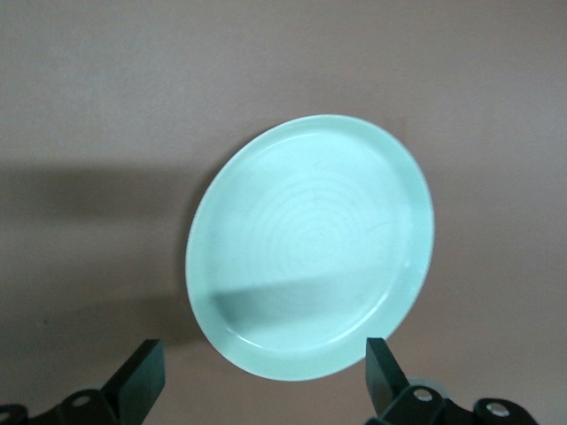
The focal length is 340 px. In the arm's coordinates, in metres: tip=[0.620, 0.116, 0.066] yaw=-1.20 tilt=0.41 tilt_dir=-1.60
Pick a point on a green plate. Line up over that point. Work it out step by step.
Green plate: pixel (310, 245)
Spot straight below the gripper: (230, 286)
Gap right in the picture ≈ 0.060 m
Gap up in the picture ≈ 0.020 m
Picture right, in the arm's axes = (cos(yaw), sin(yaw)) = (cos(-1.20), sin(-1.20)) = (0.362, -0.932)
Picture up, in the arm's axes = (-sin(yaw), cos(yaw)) = (0.932, 0.362)
Move = gap right × picture right + gap up × picture up = 0.060 × (0.362, -0.932) + 0.020 × (0.932, 0.362) = (0.040, -0.049) m
Goal = tip + move = (0.620, 0.116) + (0.040, -0.049) = (0.660, 0.067) m
Length of the move = √(0.040² + (-0.049)²) = 0.063 m
Lined up already (within 0.02 m)? 0.063 ≥ 0.02, so no
